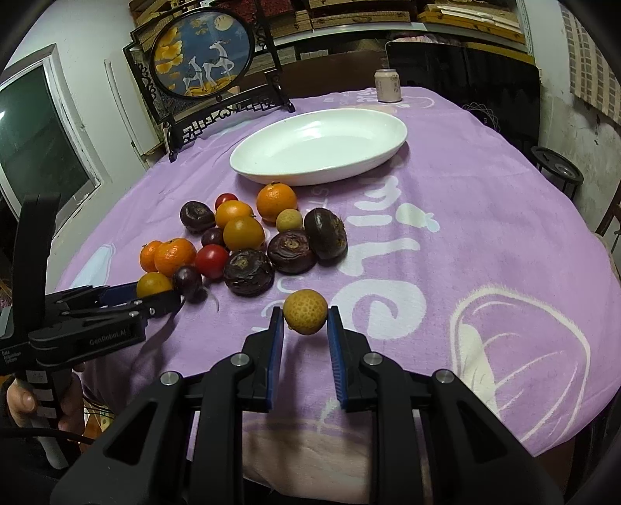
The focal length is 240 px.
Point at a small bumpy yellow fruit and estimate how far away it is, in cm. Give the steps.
Pixel: (305, 309)
Endpoints: (295, 330), (315, 291)
Size in pixels = √((315 − 295)² + (330 − 291)²) = 44 px
Physical size ≈ 2.2 cm
Depth = focal length × physical size / size in pixels = 240 × 2.2 / 44 = 12.0 cm
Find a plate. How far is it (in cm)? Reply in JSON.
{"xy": [335, 144], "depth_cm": 33.2}
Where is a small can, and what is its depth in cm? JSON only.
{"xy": [387, 77], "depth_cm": 44.4}
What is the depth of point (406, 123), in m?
0.354
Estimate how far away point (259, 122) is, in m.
0.587
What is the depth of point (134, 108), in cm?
104.9
